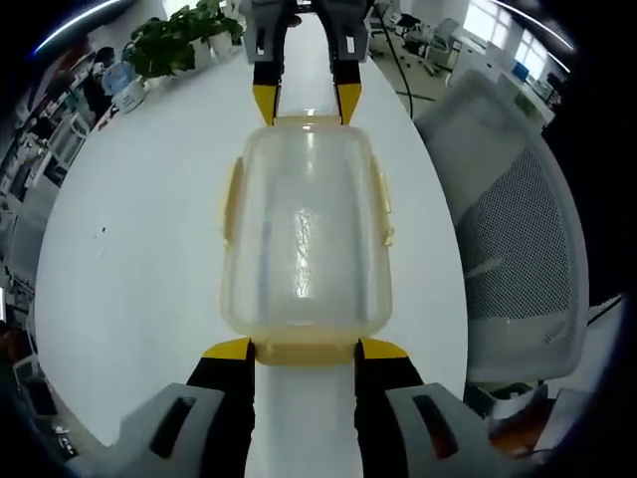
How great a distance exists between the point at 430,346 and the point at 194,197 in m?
0.36

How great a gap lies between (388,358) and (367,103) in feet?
1.34

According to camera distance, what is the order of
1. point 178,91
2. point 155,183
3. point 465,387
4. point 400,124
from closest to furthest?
point 465,387 → point 155,183 → point 400,124 → point 178,91

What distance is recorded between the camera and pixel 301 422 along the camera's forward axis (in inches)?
6.48

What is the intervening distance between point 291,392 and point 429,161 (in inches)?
14.35

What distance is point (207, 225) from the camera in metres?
0.24

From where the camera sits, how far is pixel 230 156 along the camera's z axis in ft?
0.93

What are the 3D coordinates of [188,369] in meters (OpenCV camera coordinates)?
(-0.149, 0.152, 0.182)

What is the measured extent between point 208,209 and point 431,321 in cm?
30.9

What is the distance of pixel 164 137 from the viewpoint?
317 mm

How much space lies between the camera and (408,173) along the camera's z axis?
10.64 inches

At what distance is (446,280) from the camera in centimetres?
21.8

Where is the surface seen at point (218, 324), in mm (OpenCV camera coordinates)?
(-107, 91, 203)

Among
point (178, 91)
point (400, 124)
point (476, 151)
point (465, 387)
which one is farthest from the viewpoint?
point (178, 91)

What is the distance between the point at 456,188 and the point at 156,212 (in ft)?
1.54

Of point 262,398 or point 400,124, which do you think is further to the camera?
point 400,124

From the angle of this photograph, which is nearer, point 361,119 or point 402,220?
point 402,220

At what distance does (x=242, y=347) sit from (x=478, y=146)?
1.241 feet

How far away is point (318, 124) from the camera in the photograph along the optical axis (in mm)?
175

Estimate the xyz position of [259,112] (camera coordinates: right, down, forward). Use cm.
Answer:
(-10.1, -23.5, 32.2)

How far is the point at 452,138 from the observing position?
10.61 inches

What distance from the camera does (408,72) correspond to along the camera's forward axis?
174.6 cm

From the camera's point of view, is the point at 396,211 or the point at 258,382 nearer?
the point at 258,382
